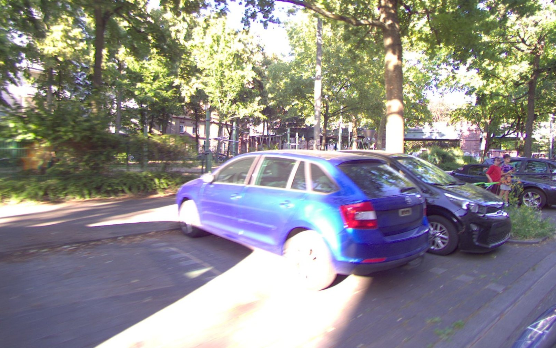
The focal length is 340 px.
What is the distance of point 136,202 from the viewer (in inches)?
307

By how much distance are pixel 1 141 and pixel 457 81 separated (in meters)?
37.5

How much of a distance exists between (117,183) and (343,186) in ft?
23.6

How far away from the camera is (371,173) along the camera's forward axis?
12.5 ft

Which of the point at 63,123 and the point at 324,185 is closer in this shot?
the point at 324,185

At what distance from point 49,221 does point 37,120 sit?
3.43 m

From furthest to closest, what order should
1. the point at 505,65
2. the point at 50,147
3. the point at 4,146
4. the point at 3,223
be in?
the point at 505,65 > the point at 50,147 > the point at 4,146 > the point at 3,223

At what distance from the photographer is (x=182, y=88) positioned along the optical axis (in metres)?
32.8

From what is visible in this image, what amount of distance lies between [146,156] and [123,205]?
2.43 metres

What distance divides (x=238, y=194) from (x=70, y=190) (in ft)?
18.5

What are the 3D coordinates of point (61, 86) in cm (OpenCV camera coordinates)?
(-2075, -803, 3156)

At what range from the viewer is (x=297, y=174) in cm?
404

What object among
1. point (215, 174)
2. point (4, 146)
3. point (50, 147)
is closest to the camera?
point (215, 174)

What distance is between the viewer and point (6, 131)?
789 centimetres

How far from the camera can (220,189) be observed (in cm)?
496

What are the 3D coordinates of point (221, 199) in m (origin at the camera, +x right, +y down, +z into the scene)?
(-0.82, 0.35, 4.89)

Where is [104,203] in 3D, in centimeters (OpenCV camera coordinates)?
(-387, 63, 753)

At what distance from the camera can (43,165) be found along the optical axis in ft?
27.4

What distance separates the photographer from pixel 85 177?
8355mm

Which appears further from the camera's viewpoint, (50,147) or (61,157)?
(50,147)

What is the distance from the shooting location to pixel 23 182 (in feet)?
24.6

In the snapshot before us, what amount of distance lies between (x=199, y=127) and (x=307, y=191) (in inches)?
2254
